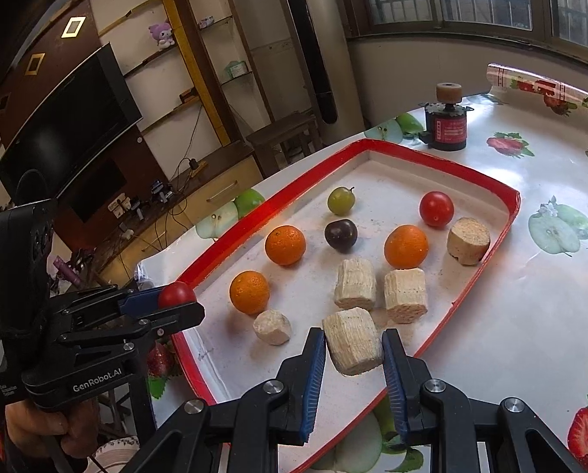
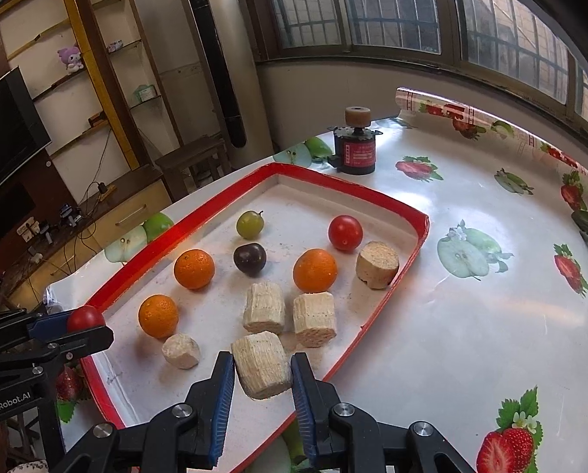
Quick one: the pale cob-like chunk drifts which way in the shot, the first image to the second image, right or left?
Left
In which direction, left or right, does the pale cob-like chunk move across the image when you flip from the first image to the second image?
Left
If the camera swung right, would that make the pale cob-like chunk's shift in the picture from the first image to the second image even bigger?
Yes
